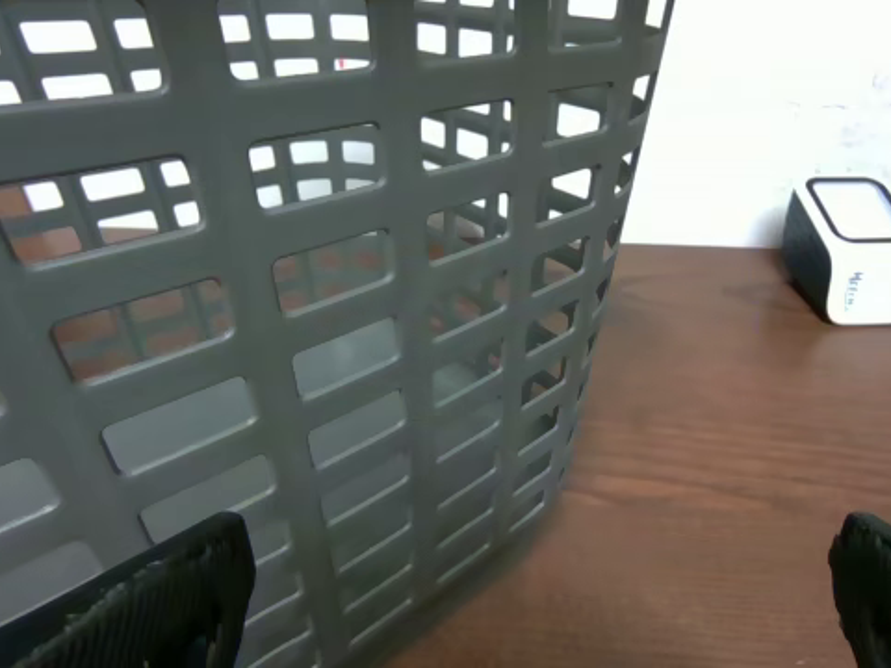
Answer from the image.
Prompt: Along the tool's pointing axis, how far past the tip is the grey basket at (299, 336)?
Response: approximately 0.043 m

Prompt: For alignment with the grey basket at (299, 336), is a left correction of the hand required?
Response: yes

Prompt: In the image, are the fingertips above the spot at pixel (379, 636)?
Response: yes

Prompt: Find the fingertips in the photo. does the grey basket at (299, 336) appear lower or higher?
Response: higher

